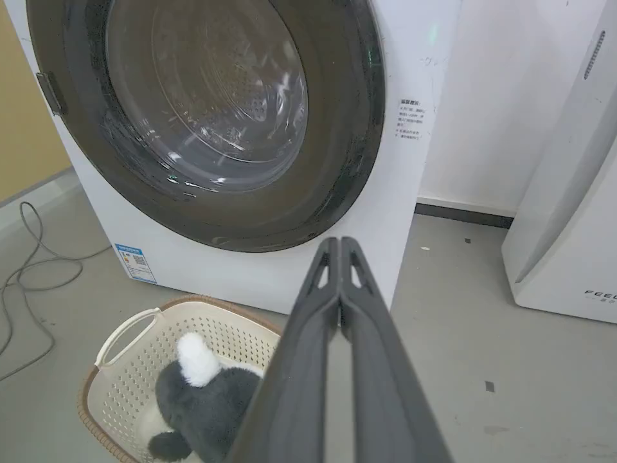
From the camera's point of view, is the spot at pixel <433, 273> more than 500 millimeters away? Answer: yes
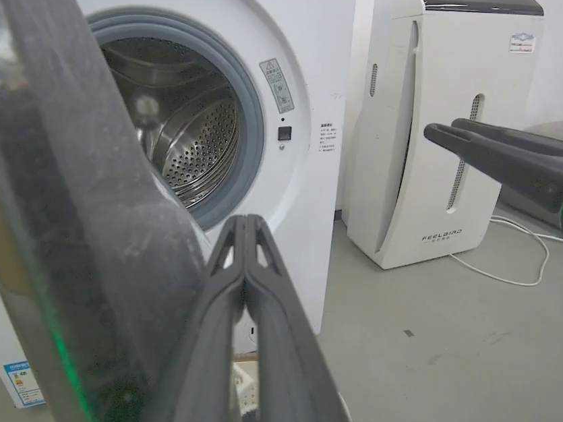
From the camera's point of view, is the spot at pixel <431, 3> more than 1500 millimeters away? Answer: no
